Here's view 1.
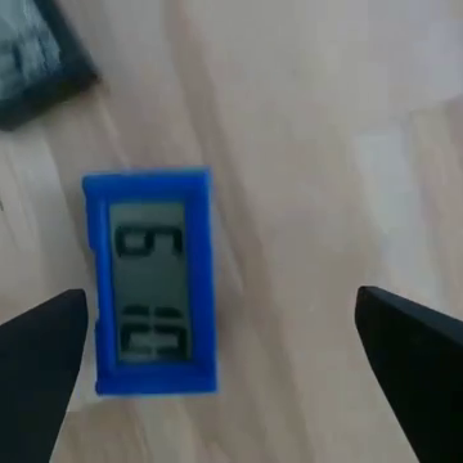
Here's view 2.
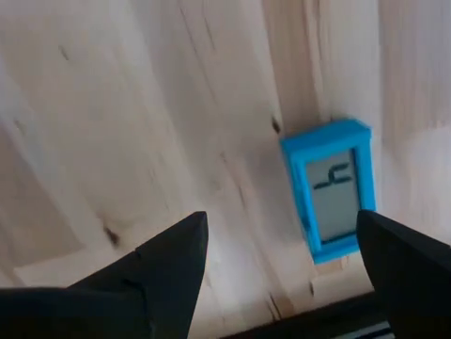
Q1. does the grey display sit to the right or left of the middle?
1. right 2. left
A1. 1.

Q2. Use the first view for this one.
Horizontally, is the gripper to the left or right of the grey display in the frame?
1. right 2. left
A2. 1.

